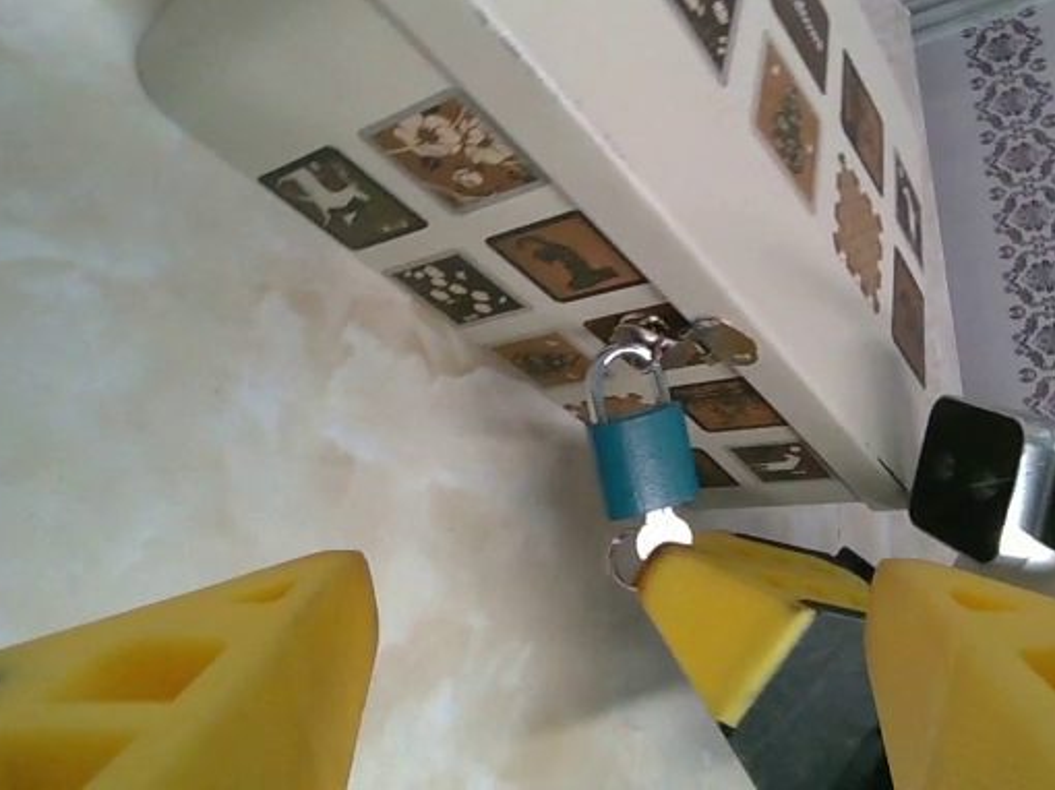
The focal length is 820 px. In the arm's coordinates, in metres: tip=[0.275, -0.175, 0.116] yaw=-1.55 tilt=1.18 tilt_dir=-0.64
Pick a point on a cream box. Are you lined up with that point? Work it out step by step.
Cream box: at (569, 27)
Where the gripper would land if it went straight down: (151, 598)
Gap right in the image ≈ 0.008 m
Gap up in the image ≈ 0.094 m
Image right, in the arm's axes = (cos(yaw), sin(yaw)) = (cos(-1.55), sin(-1.55)) = (0.021, -1.000)
Image up, in the arm's axes = (-sin(yaw), cos(yaw)) = (1.000, 0.021)
Move = gap right * image right + gap up * image up = 0.008 * (0.021, -1.000) + 0.094 * (1.000, 0.021) = (0.094, -0.006) m
New position = tip + move = (0.275, -0.175) + (0.094, -0.006) = (0.369, -0.181) m
Length of the move = sqrt(0.094^2 + (-0.006)^2) = 0.094 m
Lined up (within 0.02 m)? 0.094 >= 0.02, so no
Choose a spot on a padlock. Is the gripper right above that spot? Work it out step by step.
Padlock: at (644, 456)
Where the gripper would land if it went straight down: (151, 598)
Gap right in the image ≈ 0.085 m
Gap up in the image ≈ 0.034 m
Image right, in the arm's axes = (cos(yaw), sin(yaw)) = (cos(-1.55), sin(-1.55)) = (0.021, -1.000)
Image up, in the arm's axes = (-sin(yaw), cos(yaw)) = (1.000, 0.021)
Move = gap right * image right + gap up * image up = 0.085 * (0.021, -1.000) + 0.034 * (1.000, 0.021) = (0.036, -0.084) m
New position = tip + move = (0.275, -0.175) + (0.036, -0.084) = (0.311, -0.259) m
Length of the move = sqrt(0.036^2 + (-0.084)^2) = 0.091 m
Lined up (within 0.02 m)? 0.091 >= 0.02, so no
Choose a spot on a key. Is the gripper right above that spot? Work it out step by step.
Key: at (669, 526)
Where the gripper would land if it went straight down: (151, 598)
Gap right in the image ≈ 0.100 m
Gap up in the image ≈ 0.020 m
Image right, in the arm's axes = (cos(yaw), sin(yaw)) = (cos(-1.55), sin(-1.55)) = (0.021, -1.000)
Image up, in the arm's axes = (-sin(yaw), cos(yaw)) = (1.000, 0.021)
Move = gap right * image right + gap up * image up = 0.100 * (0.021, -1.000) + 0.020 * (1.000, 0.021) = (0.022, -0.100) m
New position = tip + move = (0.275, -0.175) + (0.022, -0.100) = (0.297, -0.275) m
Length of the move = sqrt(0.022^2 + (-0.100)^2) = 0.102 m
Lined up (within 0.02 m)? 0.102 >= 0.02, so no
